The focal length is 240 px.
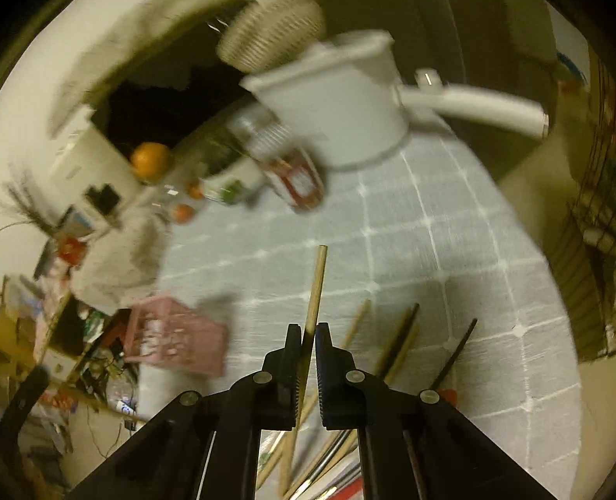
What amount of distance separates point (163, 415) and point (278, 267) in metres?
0.252

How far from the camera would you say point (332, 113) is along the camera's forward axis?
26.5 cm

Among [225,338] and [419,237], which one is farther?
[225,338]

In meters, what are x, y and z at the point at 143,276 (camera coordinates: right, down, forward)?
(-0.489, 0.068, 0.588)

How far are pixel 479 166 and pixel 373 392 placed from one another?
329 mm

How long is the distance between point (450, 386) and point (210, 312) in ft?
0.991

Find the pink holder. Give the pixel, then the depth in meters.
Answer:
(174, 338), 0.201 meters

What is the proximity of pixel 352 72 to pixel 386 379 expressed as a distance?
0.322 meters

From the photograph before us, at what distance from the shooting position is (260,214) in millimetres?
377

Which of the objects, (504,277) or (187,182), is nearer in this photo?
(504,277)

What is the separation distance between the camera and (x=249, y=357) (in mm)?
247

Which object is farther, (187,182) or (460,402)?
(187,182)

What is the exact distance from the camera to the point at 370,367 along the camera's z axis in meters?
0.192

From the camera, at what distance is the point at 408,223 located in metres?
0.259

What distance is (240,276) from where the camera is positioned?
32.1 cm

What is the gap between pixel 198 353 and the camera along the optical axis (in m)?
0.225

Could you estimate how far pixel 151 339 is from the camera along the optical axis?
0.231m

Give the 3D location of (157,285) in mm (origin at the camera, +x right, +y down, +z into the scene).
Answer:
(-293, 64, 399)
